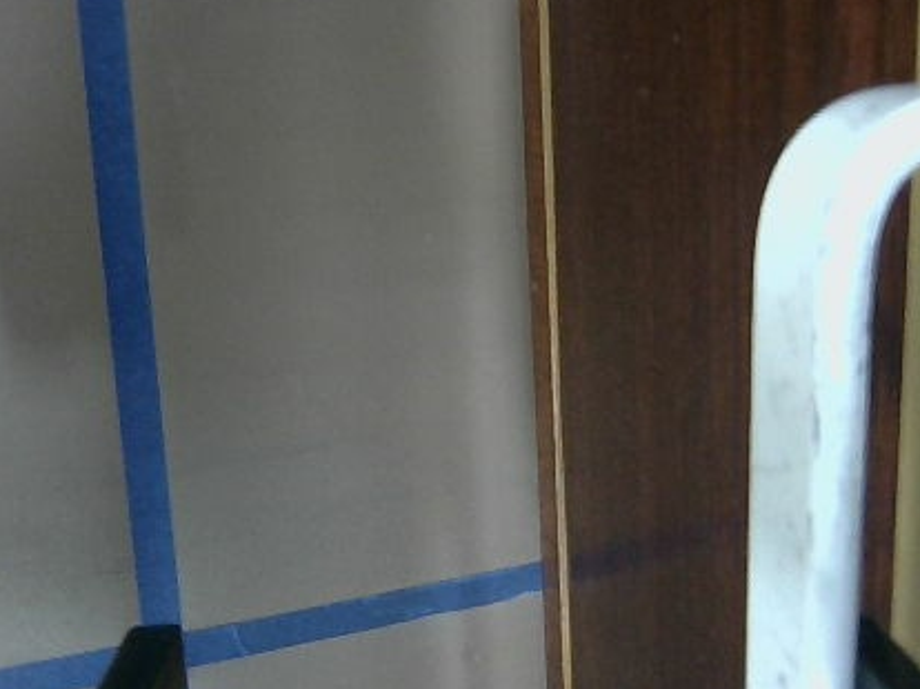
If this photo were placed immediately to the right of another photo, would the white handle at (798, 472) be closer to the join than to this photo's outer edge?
no
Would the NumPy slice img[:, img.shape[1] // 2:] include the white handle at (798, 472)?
yes
